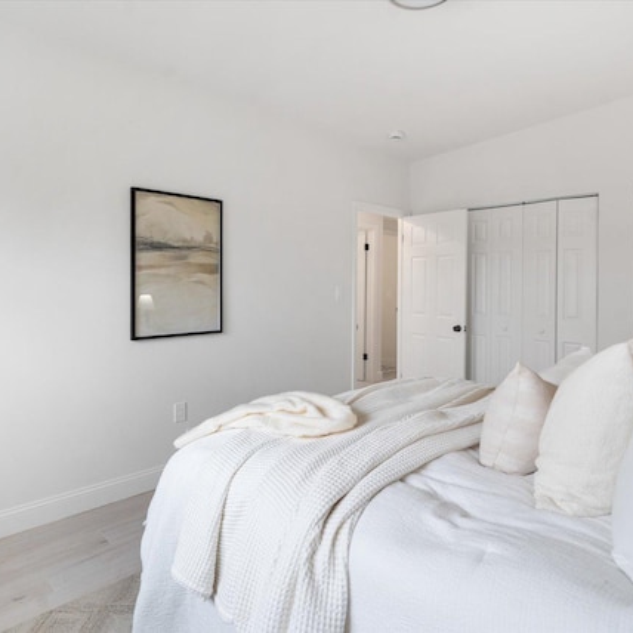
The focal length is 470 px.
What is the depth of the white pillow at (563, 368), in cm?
178.0
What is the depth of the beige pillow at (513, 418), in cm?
139.1
